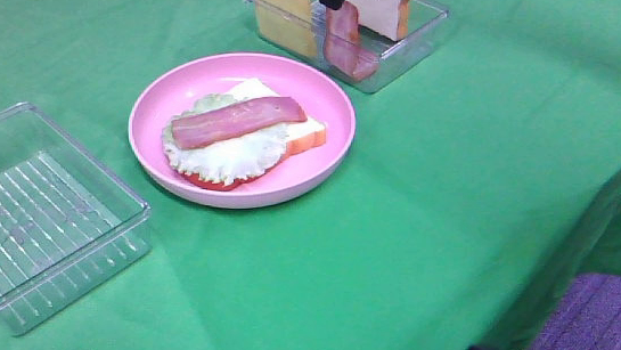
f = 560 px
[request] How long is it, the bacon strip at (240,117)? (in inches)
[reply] 4.8
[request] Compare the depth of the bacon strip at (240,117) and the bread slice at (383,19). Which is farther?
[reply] bread slice
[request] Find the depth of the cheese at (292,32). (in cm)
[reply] 63.1
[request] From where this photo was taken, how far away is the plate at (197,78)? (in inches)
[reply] 22.9
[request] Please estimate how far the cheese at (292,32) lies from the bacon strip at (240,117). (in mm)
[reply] 170
